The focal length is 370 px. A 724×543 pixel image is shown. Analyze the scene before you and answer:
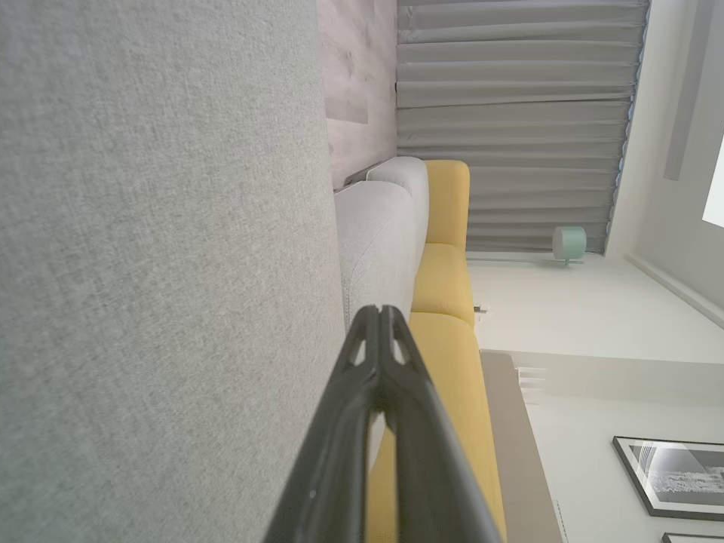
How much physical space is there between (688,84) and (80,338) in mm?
4011

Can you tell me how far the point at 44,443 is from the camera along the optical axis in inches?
4.00

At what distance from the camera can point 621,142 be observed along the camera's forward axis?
316.2cm

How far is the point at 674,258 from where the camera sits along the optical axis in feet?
9.202

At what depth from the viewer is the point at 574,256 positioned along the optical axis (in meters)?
3.072

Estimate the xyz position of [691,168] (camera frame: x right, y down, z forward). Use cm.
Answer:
(251.3, -79.0, 265.4)

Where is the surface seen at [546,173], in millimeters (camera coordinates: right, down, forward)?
(1705, -911, 3354)

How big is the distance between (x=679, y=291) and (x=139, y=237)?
3.399 m

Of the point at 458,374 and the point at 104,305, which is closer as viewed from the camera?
the point at 104,305

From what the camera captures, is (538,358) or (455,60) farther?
(455,60)

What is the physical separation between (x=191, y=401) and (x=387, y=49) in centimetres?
318.1

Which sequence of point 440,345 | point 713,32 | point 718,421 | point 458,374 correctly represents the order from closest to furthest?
point 458,374
point 440,345
point 718,421
point 713,32

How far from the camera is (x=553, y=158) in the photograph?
3303mm

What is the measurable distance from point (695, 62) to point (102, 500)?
403.4cm

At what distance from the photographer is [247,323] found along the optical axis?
0.198 metres

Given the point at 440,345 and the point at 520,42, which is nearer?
the point at 440,345

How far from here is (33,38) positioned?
0.098 meters

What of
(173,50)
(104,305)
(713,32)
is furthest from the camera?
(713,32)

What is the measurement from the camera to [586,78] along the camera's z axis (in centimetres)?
305.2

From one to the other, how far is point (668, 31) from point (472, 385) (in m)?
3.436

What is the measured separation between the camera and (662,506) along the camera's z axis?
130.1cm

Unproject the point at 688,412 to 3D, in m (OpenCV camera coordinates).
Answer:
(1.743, 0.753, 1.801)

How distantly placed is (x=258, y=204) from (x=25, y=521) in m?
0.159
